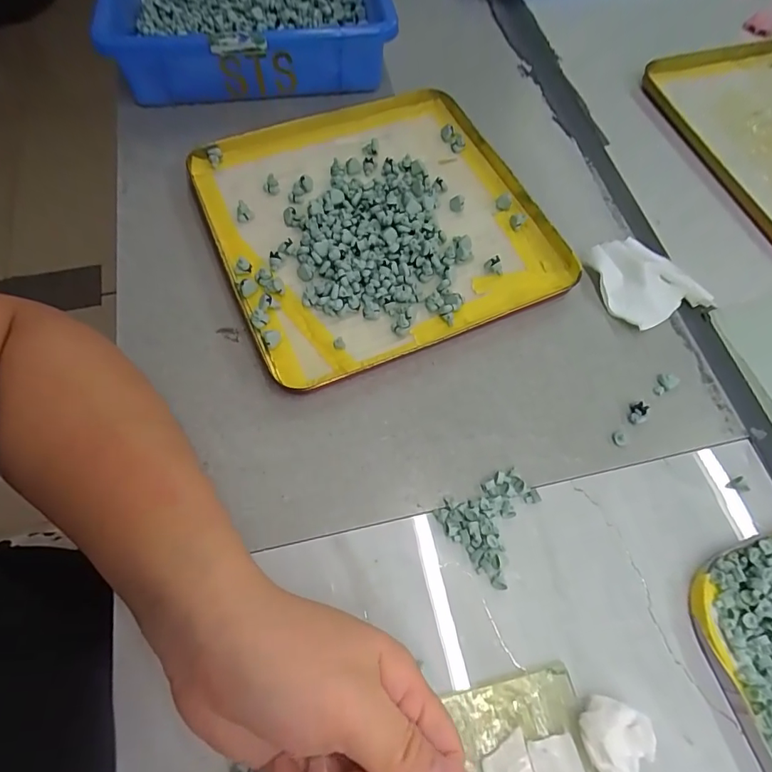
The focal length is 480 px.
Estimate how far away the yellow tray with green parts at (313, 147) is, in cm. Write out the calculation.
Endpoints: (233, 289), (518, 178)
Physical size ≈ 24.3 cm
Apparent size = √((518 - 233)² + (289 - 178)²) = 306 px
Distance = focal length · physical size / apparent size = 480 · 24.3 / 306 = 38.1 cm
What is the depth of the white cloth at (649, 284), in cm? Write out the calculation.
Endpoints: (586, 254), (713, 305)
Physical size ≈ 10.2 cm
Apparent size = √((713 - 586)² + (305 - 254)²) = 137 px
Distance = focal length · physical size / apparent size = 480 · 10.2 / 137 = 35.7 cm
